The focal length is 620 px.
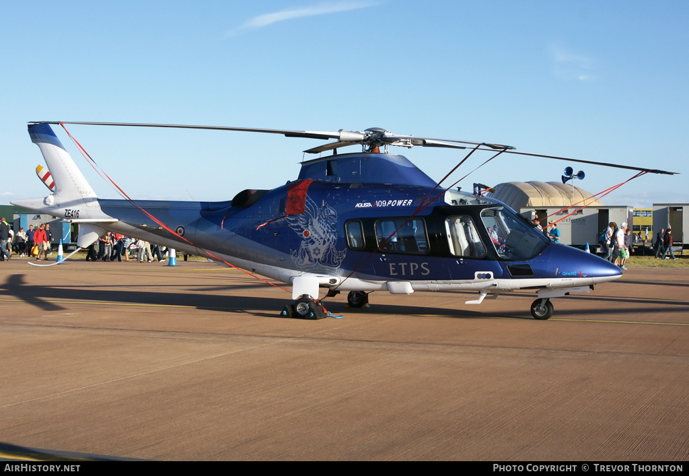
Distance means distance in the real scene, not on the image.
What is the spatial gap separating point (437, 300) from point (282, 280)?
161 inches

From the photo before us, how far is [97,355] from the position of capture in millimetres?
7750

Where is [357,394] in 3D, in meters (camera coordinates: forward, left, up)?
(5.85, -0.12, -1.47)

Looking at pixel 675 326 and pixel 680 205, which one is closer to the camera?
pixel 675 326

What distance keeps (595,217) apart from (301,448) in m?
34.7

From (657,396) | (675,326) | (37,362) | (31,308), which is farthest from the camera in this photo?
(31,308)

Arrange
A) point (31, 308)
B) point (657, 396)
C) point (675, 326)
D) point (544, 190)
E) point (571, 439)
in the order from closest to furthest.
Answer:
point (571, 439) < point (657, 396) < point (675, 326) < point (31, 308) < point (544, 190)

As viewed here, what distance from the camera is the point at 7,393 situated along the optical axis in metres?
5.93

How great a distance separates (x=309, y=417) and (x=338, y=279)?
6235mm

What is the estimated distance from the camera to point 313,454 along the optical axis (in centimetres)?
418

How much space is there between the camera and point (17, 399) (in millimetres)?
5707

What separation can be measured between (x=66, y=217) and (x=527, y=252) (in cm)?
951

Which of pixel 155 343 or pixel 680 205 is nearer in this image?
pixel 155 343

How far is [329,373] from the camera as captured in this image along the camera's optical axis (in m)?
6.72

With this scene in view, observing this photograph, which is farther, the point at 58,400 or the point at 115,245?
the point at 115,245

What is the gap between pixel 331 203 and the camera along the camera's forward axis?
11297mm

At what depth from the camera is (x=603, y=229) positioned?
3550 centimetres

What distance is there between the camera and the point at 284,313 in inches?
440

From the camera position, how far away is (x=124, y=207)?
1309cm

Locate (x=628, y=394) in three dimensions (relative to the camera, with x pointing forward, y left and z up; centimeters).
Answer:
(577, -263, -145)

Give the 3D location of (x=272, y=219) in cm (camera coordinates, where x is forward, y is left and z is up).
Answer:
(1177, 136, 34)

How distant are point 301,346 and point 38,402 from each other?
349 centimetres

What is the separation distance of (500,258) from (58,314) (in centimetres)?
810
